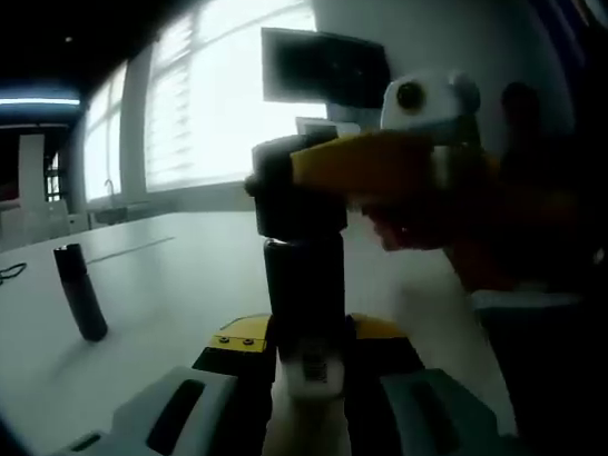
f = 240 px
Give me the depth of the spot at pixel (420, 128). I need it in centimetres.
approx. 14.4 cm
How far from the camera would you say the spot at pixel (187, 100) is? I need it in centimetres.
approx. 152.1 cm
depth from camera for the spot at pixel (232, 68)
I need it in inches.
approx. 52.7 in
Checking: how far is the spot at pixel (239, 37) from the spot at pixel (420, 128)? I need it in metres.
approx. 1.829 m
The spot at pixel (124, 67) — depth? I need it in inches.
approx. 71.6 in
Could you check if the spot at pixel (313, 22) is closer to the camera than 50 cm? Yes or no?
no
